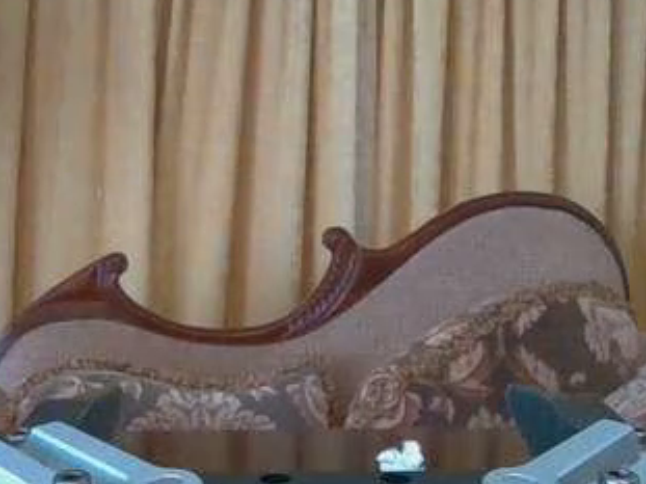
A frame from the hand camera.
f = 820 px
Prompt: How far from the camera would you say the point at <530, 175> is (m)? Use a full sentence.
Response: The distance between the lens and the point at <530, 175> is 2.81 metres.

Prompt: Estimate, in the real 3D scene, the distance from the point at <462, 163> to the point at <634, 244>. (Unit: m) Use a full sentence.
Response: In the real scene, the point at <462, 163> and the point at <634, 244> are separated by 0.67 metres, point to point.

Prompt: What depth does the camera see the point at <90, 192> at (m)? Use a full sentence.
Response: The z-distance from the camera to the point at <90, 192> is 2.49 metres.

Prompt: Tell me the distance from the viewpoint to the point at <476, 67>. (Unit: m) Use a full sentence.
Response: The distance between the camera and the point at <476, 67> comes out to 2.75 metres.

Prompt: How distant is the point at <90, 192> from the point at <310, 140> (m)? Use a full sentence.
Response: The Euclidean distance from the point at <310, 140> to the point at <90, 192> measures 0.71 metres.

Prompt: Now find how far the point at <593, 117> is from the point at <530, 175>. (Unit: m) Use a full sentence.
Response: The straight-line distance between the point at <530, 175> and the point at <593, 117> is 0.29 metres.

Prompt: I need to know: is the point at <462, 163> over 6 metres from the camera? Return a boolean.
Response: False

